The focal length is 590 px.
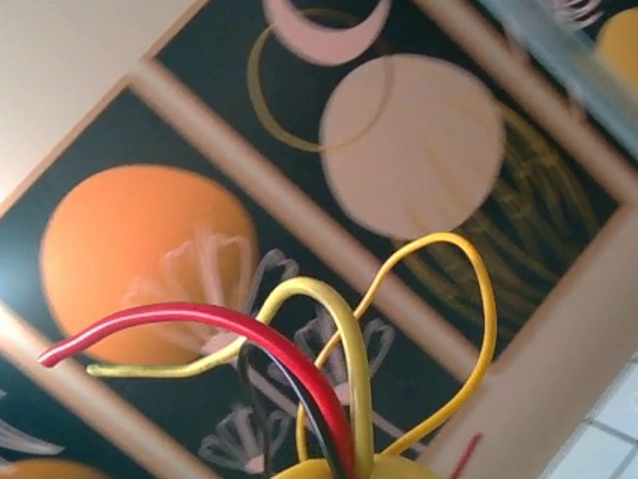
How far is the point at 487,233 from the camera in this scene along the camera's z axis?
2.683 feet

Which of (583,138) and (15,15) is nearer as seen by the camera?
(15,15)

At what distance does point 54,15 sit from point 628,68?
739 mm

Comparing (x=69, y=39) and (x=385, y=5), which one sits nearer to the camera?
(x=69, y=39)

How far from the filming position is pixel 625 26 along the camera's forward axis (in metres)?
0.743

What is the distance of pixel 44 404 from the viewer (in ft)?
2.399

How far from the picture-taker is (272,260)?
0.775 meters

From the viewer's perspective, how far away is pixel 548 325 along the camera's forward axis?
2.685ft

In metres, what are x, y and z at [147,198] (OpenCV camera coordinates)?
(-0.214, -0.050, 0.754)

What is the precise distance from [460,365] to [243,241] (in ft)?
1.110

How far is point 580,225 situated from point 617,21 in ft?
0.886

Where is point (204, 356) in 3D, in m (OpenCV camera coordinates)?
(-0.146, 0.150, 0.758)

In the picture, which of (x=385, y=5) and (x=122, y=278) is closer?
(x=122, y=278)

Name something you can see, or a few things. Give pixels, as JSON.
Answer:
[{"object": "red cable", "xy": [198, 308]}]

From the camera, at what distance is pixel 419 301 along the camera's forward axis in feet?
2.626

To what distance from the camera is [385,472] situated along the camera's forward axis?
0.270 feet

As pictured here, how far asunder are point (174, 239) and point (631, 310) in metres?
0.645

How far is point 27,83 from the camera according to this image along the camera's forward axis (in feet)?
2.416
